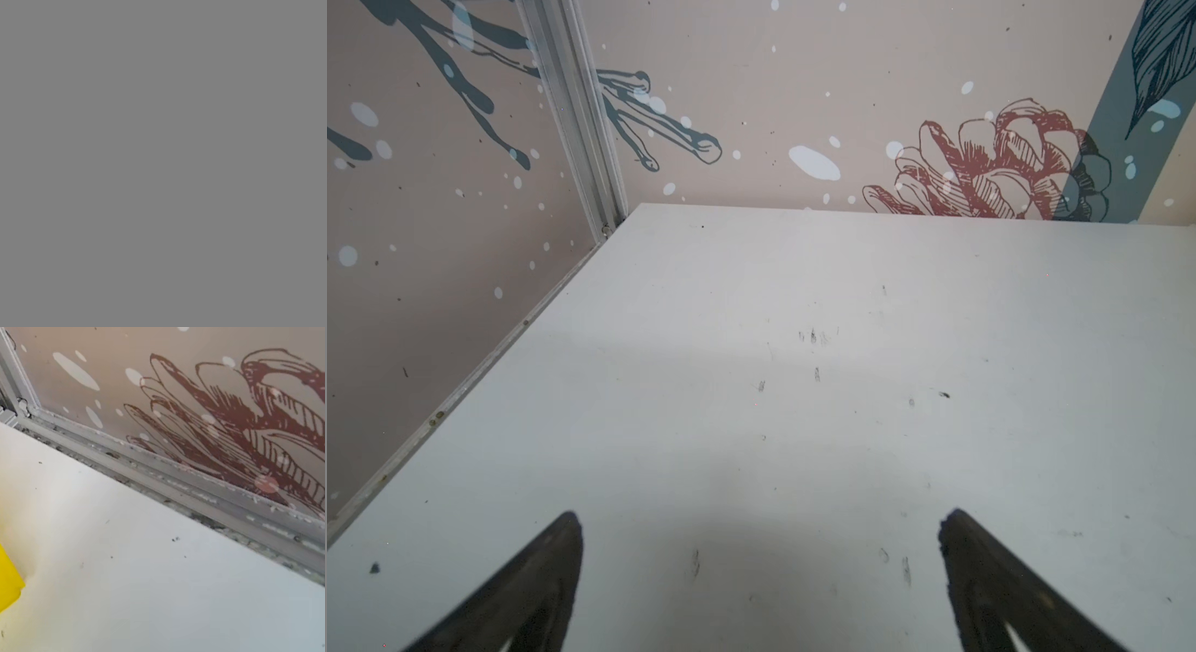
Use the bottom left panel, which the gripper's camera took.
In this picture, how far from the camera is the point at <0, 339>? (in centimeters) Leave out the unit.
48.1

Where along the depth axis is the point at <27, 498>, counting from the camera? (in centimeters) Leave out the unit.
38.1

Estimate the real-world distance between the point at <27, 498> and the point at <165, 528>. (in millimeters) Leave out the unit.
132

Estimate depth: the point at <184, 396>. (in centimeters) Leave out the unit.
35.6

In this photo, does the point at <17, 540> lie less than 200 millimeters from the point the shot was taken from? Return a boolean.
False

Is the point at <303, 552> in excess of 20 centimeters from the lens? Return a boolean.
True

